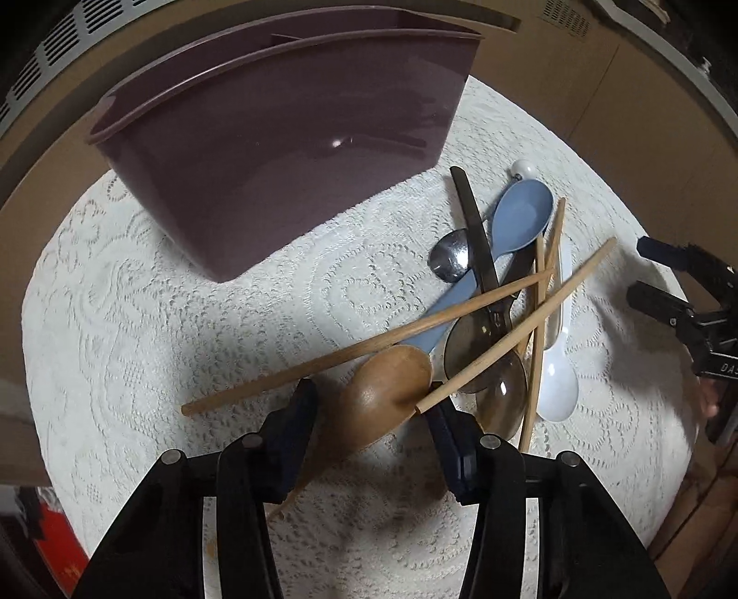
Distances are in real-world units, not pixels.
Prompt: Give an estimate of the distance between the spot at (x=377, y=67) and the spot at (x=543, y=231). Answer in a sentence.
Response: The distance from the spot at (x=377, y=67) to the spot at (x=543, y=231) is 148 millimeters.

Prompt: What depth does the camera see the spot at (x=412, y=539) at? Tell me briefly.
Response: The depth of the spot at (x=412, y=539) is 99 millimeters.

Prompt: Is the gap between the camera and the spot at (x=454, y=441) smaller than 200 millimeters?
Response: yes

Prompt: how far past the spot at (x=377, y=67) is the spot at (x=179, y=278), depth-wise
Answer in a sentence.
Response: Relative to the camera, the spot at (x=179, y=278) is deeper than the spot at (x=377, y=67) by 55 millimeters.

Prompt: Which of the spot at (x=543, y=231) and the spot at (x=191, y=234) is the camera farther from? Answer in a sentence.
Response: In this photo, of the spot at (x=543, y=231) and the spot at (x=191, y=234), the more distant one is the spot at (x=543, y=231).

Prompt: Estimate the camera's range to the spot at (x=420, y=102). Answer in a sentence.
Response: The spot at (x=420, y=102) has a depth from the camera of 115 millimeters.

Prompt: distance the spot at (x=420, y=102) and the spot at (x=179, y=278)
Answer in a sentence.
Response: The vector from the spot at (x=420, y=102) to the spot at (x=179, y=278) has a length of 163 millimeters.

